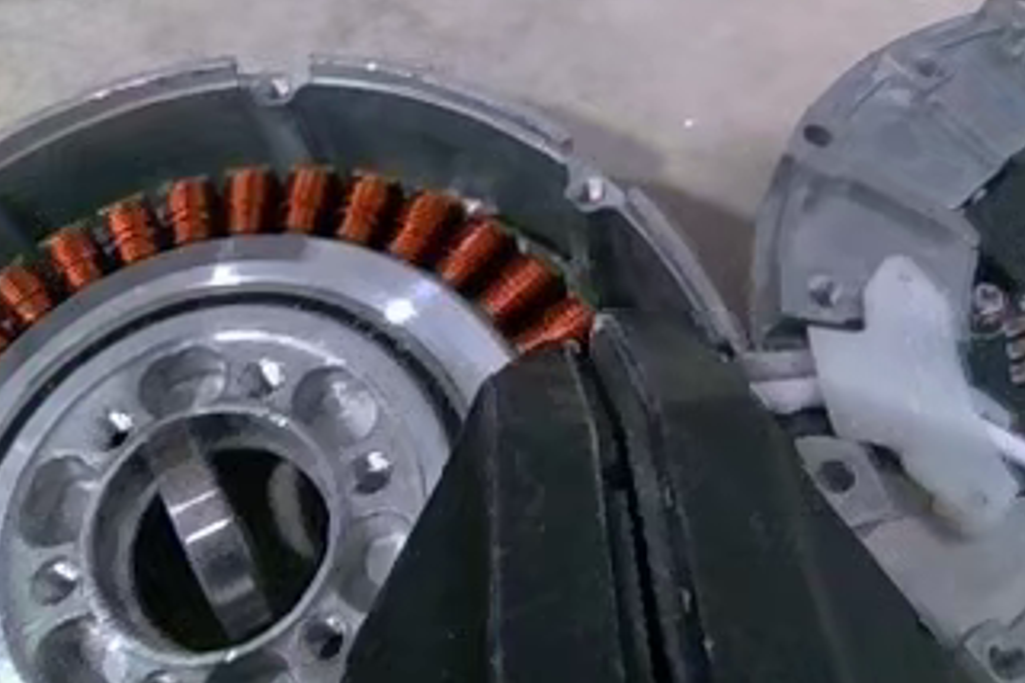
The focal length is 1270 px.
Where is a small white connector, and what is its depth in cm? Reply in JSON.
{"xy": [914, 389], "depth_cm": 10.3}
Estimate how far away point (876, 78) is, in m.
0.126
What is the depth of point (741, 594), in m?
0.064
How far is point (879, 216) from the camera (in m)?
0.116
